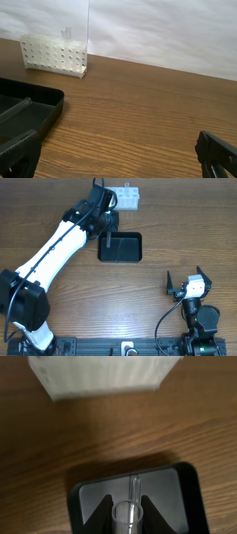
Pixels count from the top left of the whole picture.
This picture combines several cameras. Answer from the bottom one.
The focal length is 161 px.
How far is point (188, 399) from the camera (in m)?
0.300
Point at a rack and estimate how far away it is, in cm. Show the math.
Position in the image: (104, 376)
Edge pixels: (38, 378), (164, 378)
Size in pixels = 164 − 38 = 126 px
True size ≈ 18.9 cm
Depth = focal length × true size / size in pixels = 161 × 18.9 / 126 = 24.1 cm
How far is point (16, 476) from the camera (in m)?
0.228
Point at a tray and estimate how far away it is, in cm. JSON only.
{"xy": [188, 499], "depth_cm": 25.2}
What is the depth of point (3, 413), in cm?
23.8
